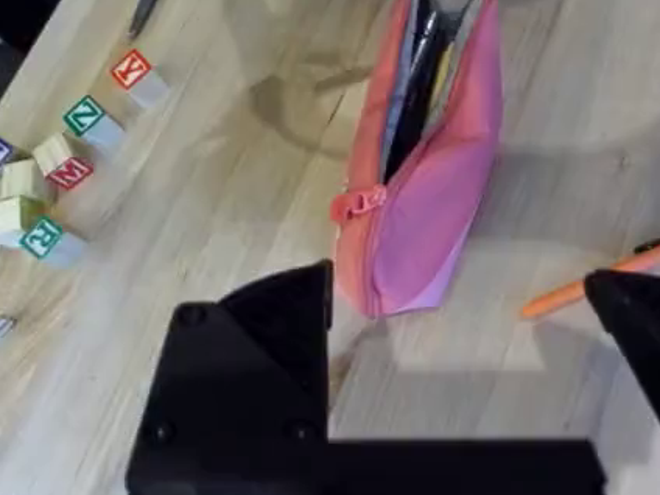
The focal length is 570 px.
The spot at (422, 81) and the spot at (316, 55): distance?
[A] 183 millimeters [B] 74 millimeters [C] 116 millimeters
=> [C]
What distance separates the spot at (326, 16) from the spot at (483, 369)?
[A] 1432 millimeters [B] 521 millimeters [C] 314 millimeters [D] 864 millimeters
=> [C]
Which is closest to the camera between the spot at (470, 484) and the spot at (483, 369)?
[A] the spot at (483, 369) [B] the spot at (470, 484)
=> [B]
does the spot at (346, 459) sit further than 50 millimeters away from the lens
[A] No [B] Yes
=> [B]
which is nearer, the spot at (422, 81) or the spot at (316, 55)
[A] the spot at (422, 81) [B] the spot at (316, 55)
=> [A]
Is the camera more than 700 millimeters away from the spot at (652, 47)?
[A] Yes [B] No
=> [B]
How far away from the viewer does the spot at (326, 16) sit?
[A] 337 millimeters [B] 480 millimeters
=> [B]
